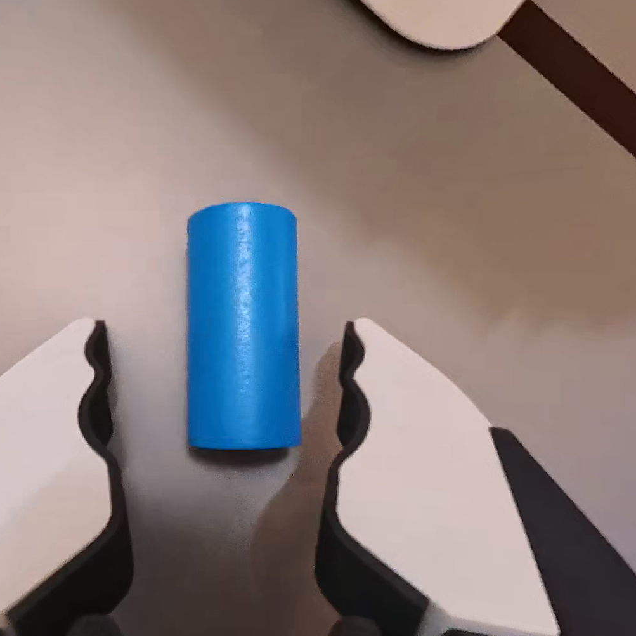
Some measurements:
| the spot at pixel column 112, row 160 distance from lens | 14.6 centimetres |
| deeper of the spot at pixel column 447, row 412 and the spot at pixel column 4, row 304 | the spot at pixel column 4, row 304 |
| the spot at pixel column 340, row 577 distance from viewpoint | 7.3 centimetres |
